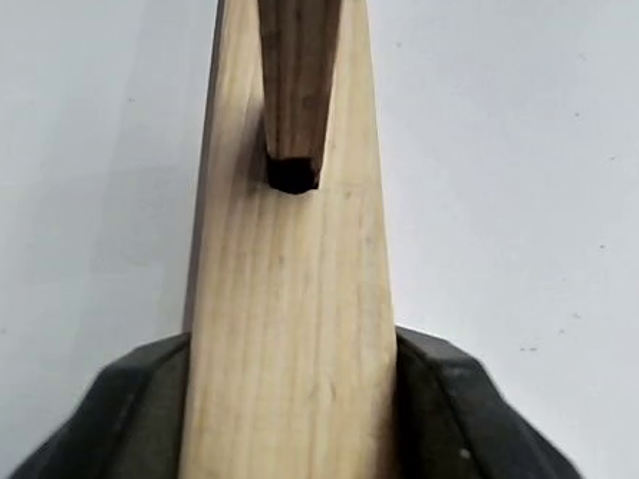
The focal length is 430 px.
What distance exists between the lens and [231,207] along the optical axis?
9.9 centimetres

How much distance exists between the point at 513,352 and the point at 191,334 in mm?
82

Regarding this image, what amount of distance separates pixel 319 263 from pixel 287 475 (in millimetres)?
43

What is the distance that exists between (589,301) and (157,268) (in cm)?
12.0

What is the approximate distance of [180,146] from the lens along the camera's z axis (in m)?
0.136

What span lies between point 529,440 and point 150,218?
10.6 cm

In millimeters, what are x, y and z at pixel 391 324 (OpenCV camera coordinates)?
(15, 18, 89)

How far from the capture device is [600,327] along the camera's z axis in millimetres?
120

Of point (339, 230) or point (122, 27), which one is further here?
point (122, 27)

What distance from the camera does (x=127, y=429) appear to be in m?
0.059

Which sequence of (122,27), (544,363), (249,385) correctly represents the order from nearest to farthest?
(249,385), (544,363), (122,27)

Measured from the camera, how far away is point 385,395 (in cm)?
8.1

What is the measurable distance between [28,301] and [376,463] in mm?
94

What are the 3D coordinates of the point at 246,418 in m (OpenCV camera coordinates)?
(-0.014, 0.033, 0.077)

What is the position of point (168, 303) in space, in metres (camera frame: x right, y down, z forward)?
(-0.040, 0.017, 0.113)

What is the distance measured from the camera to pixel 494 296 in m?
0.120

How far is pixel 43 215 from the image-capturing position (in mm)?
120

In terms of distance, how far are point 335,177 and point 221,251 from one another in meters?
0.033

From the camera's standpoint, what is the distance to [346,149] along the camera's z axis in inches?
4.35

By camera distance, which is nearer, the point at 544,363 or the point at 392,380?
the point at 392,380

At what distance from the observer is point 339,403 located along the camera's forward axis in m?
0.080

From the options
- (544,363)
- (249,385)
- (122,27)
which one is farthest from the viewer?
(122,27)

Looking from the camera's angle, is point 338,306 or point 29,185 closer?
point 338,306
